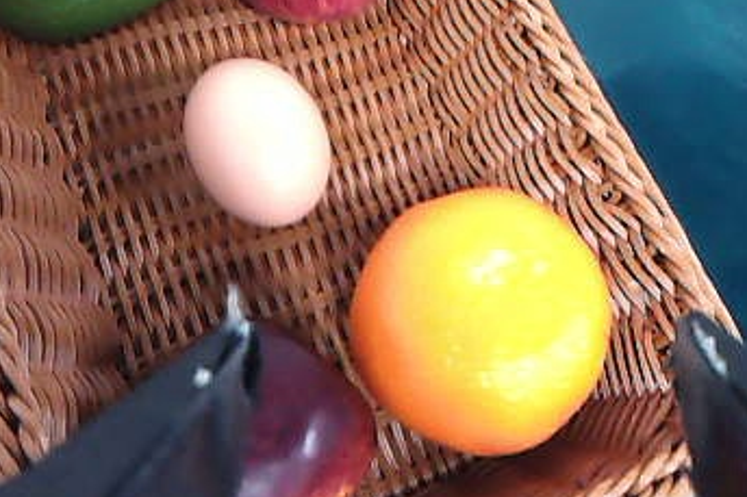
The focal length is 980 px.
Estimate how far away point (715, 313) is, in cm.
29.2
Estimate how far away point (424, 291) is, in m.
0.277
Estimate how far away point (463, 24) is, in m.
0.359
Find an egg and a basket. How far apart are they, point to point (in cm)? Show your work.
Egg: pixel (252, 122), depth ≈ 30.6 cm
Basket: pixel (87, 252), depth ≈ 31.7 cm
Difference across the image ≈ 6.9 cm
Depth difference = 31.7 − 30.6 = 1.1 cm
Total distance = √(difference across the image² + depth difference²) = √(6.9² + 1.1²) = 7.0 cm
